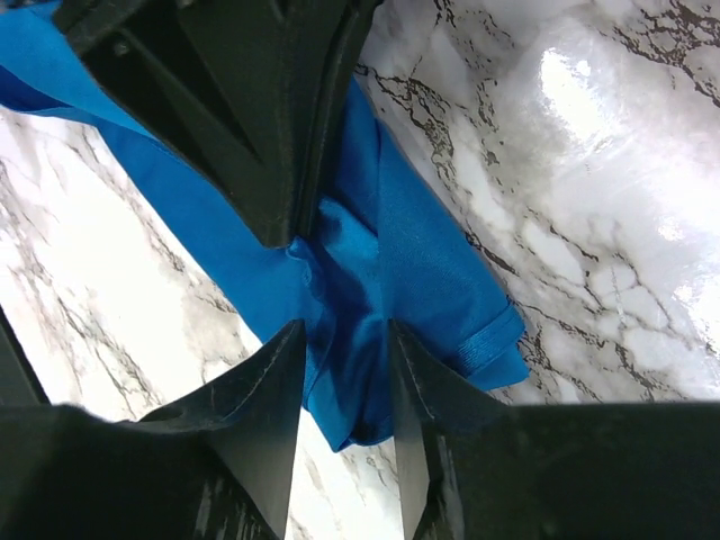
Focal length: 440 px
Between pixel (523,47) and pixel (312,293), the one closer to the camera is pixel (523,47).
Between pixel (99,182) and pixel (404,324), the one closer to the camera is pixel (404,324).
Between pixel (312,293) and pixel (523,47), the distance is ten centimetres.
Pixel (341,398) lies at roughly fifteen centimetres from the camera.
The camera is separated from pixel (515,352) by fourteen centimetres.
Measured point to point, pixel (99,182) and pixel (341,398) are seventeen centimetres apart.
